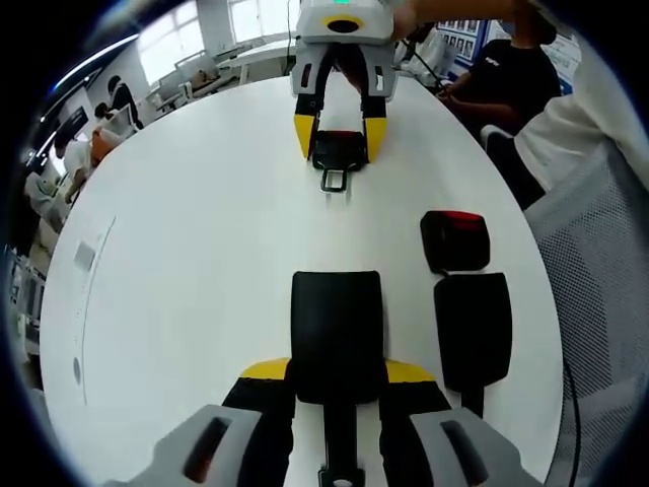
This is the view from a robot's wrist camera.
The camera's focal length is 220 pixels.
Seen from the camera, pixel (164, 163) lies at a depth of 23 cm.
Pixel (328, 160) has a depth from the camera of 19 cm.
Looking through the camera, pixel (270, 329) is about 13 cm away.
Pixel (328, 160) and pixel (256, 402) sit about 19 cm from each other.
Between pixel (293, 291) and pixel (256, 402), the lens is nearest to pixel (256, 402).
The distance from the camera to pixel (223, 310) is 14 cm.
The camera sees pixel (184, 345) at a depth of 13 cm.
